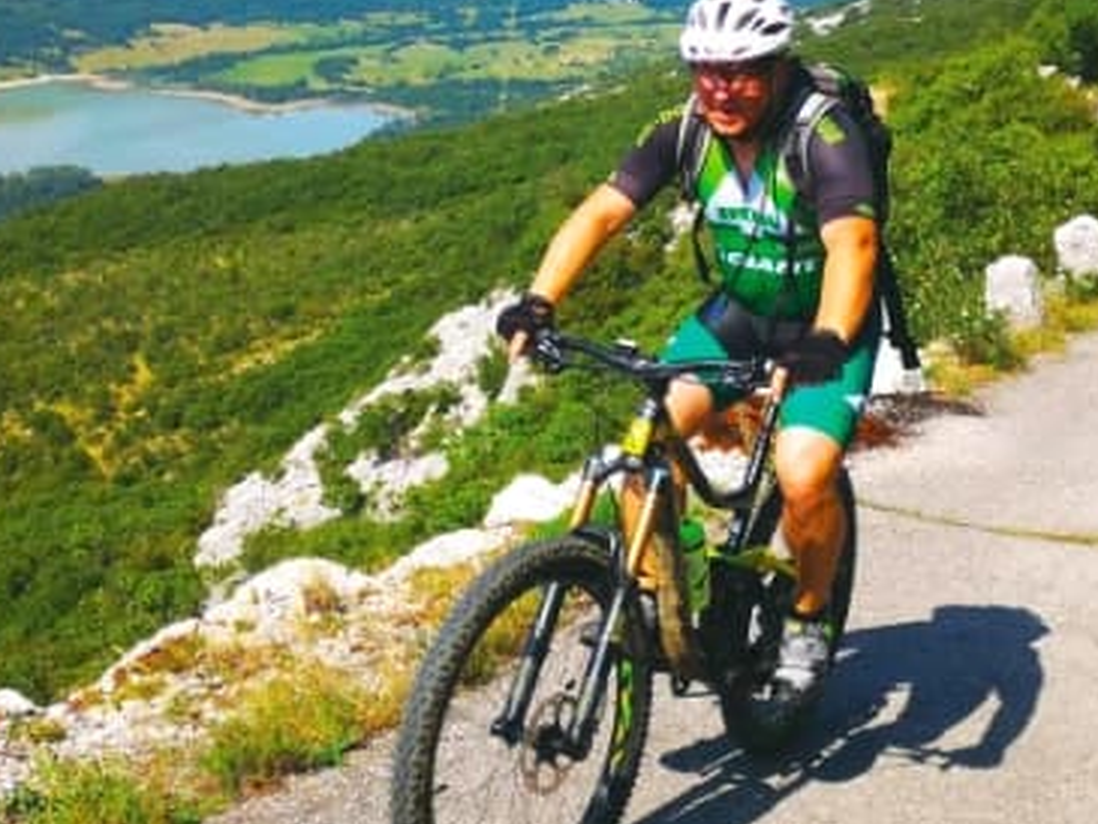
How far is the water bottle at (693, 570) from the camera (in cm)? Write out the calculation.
Edge pixels: (691, 513), (697, 611)
Physical size ≈ 32.9 cm
Size in the image = √((697 − 691)² + (611 − 513)²) = 98 px
Focal length ≈ 1390 px
Depth = focal length × physical size ÷ size in the image = 1390 × 32.9 ÷ 98 = 466.6 cm
